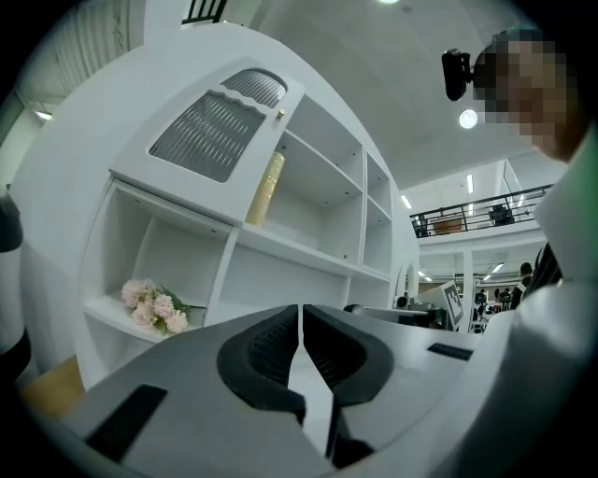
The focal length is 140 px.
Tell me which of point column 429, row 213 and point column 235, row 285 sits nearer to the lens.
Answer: point column 235, row 285
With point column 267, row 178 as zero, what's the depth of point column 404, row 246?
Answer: about 104.0cm
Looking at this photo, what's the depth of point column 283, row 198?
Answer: about 61.6cm
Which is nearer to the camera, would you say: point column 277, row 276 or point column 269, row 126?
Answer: point column 269, row 126
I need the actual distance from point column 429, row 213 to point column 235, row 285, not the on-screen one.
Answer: about 652.7cm
